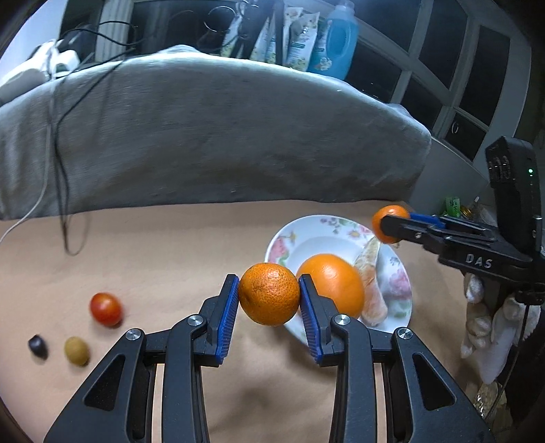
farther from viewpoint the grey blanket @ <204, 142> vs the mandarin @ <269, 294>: grey blanket
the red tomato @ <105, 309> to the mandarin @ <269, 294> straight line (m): 0.147
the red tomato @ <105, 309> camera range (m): 0.126
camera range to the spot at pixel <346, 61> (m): 0.429
